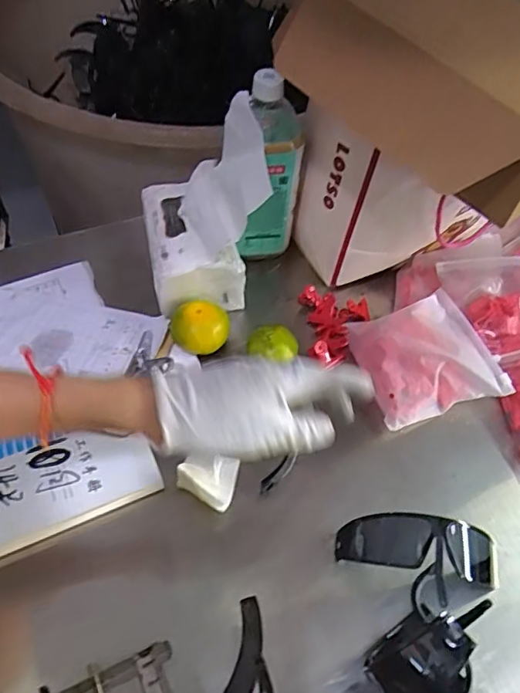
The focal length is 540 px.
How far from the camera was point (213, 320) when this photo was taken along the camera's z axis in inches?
22.99

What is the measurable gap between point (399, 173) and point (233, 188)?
0.170 meters

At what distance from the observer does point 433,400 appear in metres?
0.575

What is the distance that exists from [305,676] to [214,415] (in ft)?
0.856

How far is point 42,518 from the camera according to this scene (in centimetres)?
47.1

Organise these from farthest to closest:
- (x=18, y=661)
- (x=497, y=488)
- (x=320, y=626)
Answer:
(x=18, y=661), (x=497, y=488), (x=320, y=626)

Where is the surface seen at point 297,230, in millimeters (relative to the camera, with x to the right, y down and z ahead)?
(46, -142, 662)

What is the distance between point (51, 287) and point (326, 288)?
0.334m

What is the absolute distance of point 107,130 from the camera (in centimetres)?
83.4

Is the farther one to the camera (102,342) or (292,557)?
(102,342)

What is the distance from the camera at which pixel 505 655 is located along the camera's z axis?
0.453 metres

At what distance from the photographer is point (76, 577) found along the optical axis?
0.615m

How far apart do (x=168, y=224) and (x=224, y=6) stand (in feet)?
2.721

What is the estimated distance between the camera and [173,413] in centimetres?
32.0

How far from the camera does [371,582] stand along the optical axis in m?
0.472

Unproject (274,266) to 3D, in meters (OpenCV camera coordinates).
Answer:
(0.019, -0.104, 0.702)

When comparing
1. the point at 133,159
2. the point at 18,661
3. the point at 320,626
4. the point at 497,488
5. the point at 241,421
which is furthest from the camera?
the point at 133,159

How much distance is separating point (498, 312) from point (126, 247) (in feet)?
1.594

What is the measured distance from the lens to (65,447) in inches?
20.23

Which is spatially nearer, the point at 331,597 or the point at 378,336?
the point at 331,597

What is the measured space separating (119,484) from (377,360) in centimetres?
29.5

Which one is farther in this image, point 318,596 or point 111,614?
point 111,614

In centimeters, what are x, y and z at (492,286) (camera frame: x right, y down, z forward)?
(27.5, -7.1, 63.9)
